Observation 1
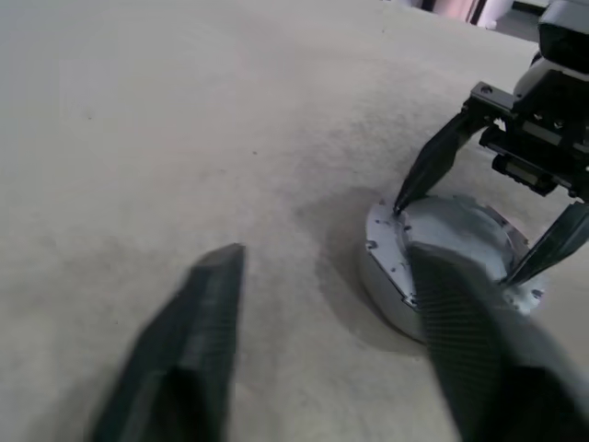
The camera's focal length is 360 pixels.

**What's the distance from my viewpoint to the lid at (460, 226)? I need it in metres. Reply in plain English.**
Roughly 0.194 m.

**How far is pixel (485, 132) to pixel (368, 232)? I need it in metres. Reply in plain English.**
Close to 0.102 m.

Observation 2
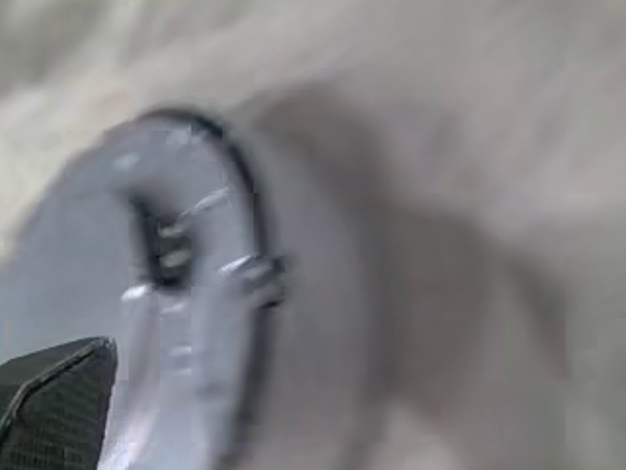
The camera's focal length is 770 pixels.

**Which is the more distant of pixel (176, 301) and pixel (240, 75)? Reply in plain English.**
Pixel (240, 75) is farther.

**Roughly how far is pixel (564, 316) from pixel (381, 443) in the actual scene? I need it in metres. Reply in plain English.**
Just about 0.037 m.

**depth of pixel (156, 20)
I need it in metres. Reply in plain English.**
Maybe 0.211 m.

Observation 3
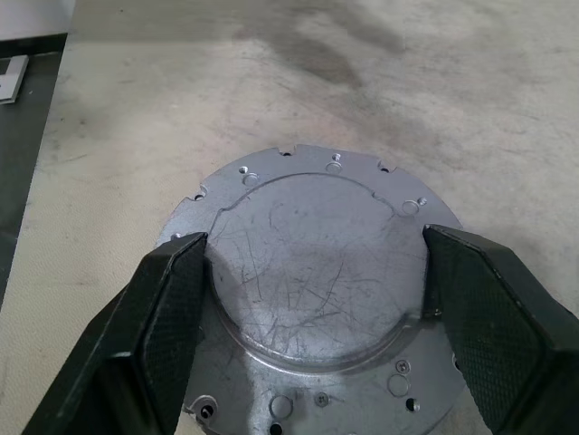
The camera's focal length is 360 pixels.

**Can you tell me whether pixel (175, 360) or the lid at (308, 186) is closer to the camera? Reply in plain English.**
Pixel (175, 360) sits closer.

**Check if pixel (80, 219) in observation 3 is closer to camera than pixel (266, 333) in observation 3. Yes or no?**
No

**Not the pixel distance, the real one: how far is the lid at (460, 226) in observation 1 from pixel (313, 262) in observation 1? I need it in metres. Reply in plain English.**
Straight line: 0.083 m.

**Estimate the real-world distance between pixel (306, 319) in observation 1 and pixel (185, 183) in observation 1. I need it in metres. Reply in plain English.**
0.126 m or so.

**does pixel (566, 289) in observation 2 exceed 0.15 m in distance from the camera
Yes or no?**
No

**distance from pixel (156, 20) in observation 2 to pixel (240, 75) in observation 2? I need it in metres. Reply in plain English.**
roughly 0.046 m

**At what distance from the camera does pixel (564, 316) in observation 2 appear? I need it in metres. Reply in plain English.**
Somewhere near 0.110 m.

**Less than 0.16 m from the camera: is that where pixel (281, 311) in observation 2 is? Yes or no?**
Yes

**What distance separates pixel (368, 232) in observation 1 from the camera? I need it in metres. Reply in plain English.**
0.193 m.

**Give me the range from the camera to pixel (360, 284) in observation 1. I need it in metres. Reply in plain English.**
That's 0.206 m.

